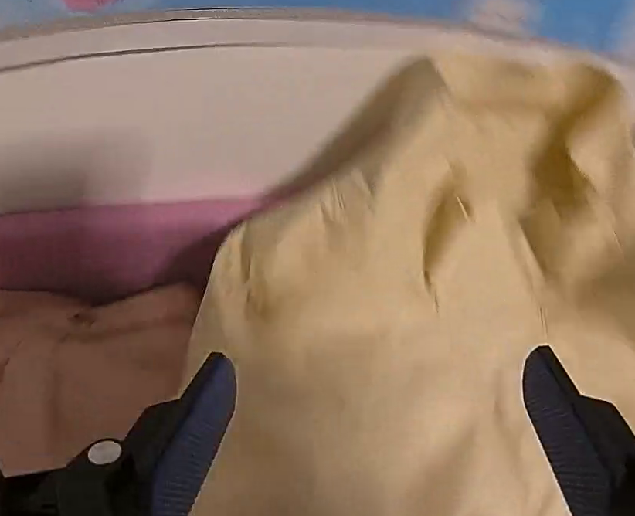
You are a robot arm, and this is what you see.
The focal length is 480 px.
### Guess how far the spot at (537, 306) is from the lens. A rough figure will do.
29 cm.

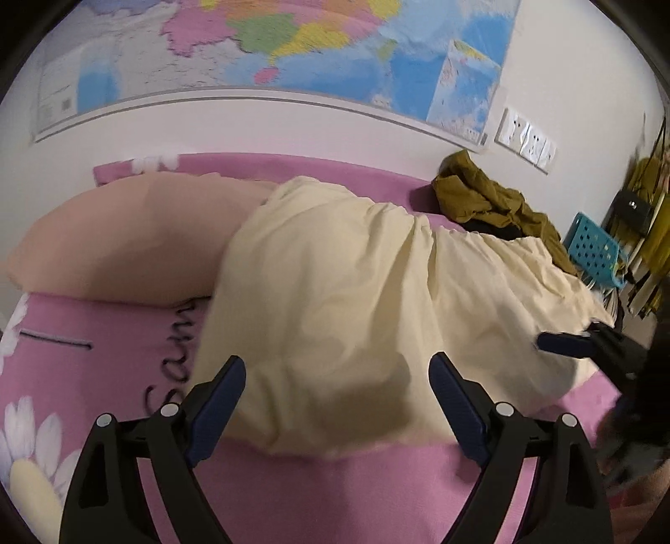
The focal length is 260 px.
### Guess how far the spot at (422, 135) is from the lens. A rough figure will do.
39 cm.

